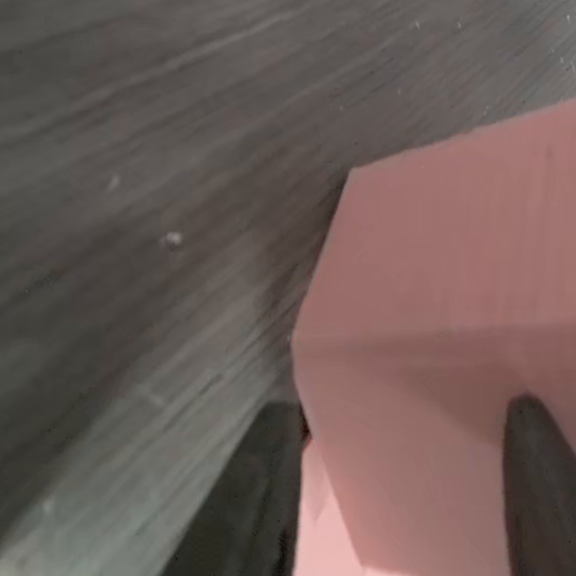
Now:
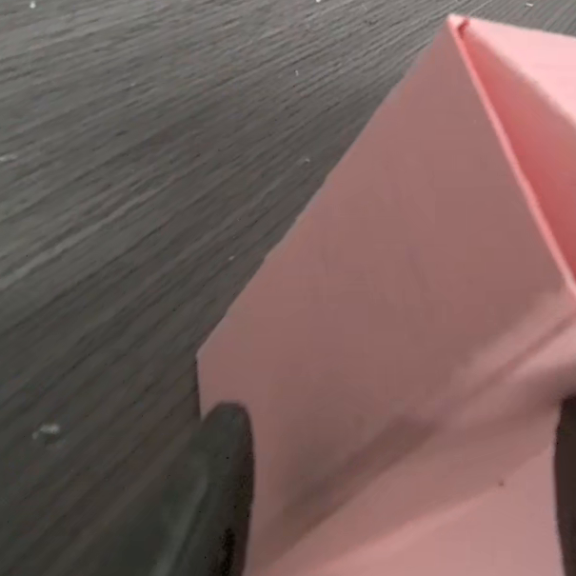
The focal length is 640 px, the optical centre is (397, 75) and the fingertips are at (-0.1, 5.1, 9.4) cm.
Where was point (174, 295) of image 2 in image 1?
[291, 133]
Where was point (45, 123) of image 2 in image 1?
out of view
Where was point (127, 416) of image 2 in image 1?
[236, 241]
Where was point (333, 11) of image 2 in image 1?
out of view
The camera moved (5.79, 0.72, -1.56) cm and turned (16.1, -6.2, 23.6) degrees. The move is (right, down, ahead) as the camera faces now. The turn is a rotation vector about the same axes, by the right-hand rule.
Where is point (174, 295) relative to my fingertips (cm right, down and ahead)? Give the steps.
Match in image 1: (291, 133)
Lens distortion: small
With the camera's turn undone = (291, 133) rotated by (-16.1, 6.2, -23.6) degrees = (427, 344)
Parallax in x = 427 - 174 = 253 px
Pixels from centre = 427 - 397 = 30 px
Depth = (focal length × move right - pixels from centre × move ahead) / parallax = (640 × 5.79 - 30 × (-1.56)) / 253 = (3705.6 - (-46.8)) / 253 = 3752.4 / 253 = 14.8 cm
Right of the camera ≈ -5.2 cm
Down from the camera ≈ 4.8 cm
Offset = (right, down, depth) - fingertips = (-5.2, 4.8, 14.8) - (-0.1, 5.1, 9.4) = (-5.1, -0.3, 5.4) cm
Would the fingertips close on that exact spot? no
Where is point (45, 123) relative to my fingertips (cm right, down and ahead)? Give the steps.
Match in image 1: out of view, so can't triangulate
Estimated depth ≈ 15.3 cm
Right of the camera = (x - centre x) × depth / focal length = (45 - 397) × 15.3 / 640 = -8.4 cm
Down from the camera = (y - centre y) × depth / focal length = (123 - 75) × 15.3 / 640 = 1.1 cm
Offset = (right, down, depth) - fingertips = (-8.4, 1.1, 15.3) - (-0.1, 5.1, 9.4) = (-8.3, -4.0, 5.9) cm
Would the fingertips close on that exact spot? no
